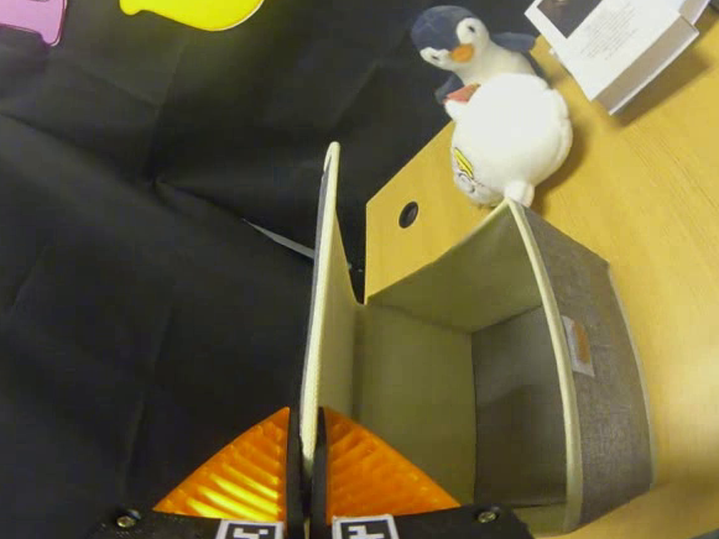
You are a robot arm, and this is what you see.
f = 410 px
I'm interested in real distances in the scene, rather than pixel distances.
distance from point (355,505) to point (595,69) is roughly 47.6 cm
The range from the camera to point (530,134) is 40.3 cm.
The Euclidean distance from point (368,188) to point (272,440) measures 92.6 cm.
Along the viewing axis, point (368,188) lies beyond point (511,401) by 61.1 cm.
Comparing point (595,69) with point (42,38), the nearer to the camera is point (595,69).
